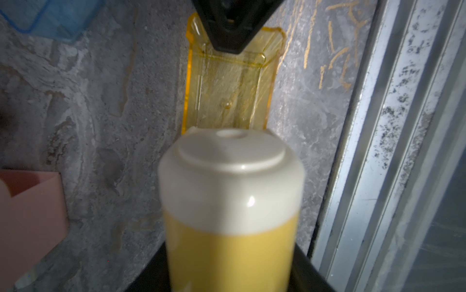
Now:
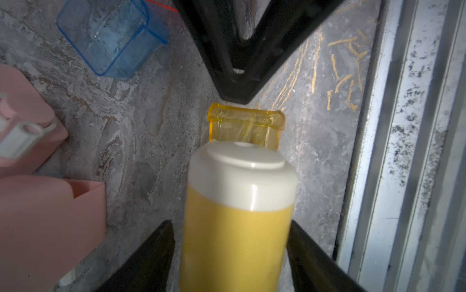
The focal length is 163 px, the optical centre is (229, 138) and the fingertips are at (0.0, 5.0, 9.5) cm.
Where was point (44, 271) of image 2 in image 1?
out of view
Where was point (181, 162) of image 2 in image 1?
[153, 148]
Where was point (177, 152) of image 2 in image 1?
[147, 136]
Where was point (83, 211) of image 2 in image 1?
[29, 210]
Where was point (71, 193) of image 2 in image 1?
[7, 192]
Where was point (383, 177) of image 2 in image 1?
[368, 161]
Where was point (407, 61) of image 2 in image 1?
[408, 34]
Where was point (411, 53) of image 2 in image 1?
[413, 25]
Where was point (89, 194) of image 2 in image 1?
[36, 189]
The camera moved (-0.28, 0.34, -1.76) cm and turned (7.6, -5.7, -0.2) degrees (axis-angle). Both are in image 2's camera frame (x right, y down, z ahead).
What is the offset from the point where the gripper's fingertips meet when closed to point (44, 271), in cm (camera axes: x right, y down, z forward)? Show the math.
In image 1: out of view, so can't triangulate
Estimated depth ~ 10.6 cm
Right of the camera ~ -12.0 cm
Down from the camera ~ 8.2 cm
From the fingertips = (right, down, depth) - fingertips = (-12.0, 8.2, 10.6) - (0.0, 5.0, 9.5) = (-12.0, 3.2, 1.1) cm
Between the fingers? no
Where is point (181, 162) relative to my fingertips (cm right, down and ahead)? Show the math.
In image 1: (153, 148)
Lens distortion: small
With the camera's turn undone = (153, 148) rotated by (-7.6, 5.7, 0.2) degrees = (171, 169)
Parallax in x = 171 - 181 = -10 px
Pixels from centre = 171 - 229 = -58 px
Depth = (focal length * move right - pixels from centre * move ahead) / parallax = (163 * (-0.28) - (-58) * (-1.76)) / (-10) = (-45.64 - 102.08) / (-10) = -147.72 / (-10) = 14.8 cm
Right of the camera = (x - centre x) * depth / focal length = (181 - 229) * 14.8 / 163 = -4.4 cm
Down from the camera = (y - centre y) * depth / focal length = (162 - 138) * 14.8 / 163 = 2.2 cm
From the fingertips = (right, down, depth) - fingertips = (-4.4, 2.2, 14.8) - (0.0, 5.0, 9.5) = (-4.4, -2.8, 5.3) cm
Between the fingers? no
